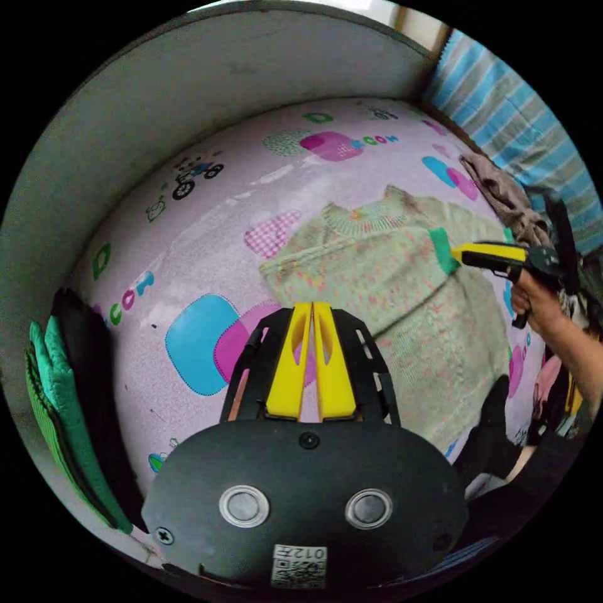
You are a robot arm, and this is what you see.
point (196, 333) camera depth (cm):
21.0
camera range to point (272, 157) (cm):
26.4
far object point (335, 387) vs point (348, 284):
point (348, 284)
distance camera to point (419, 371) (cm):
19.8
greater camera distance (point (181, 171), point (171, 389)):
point (181, 171)
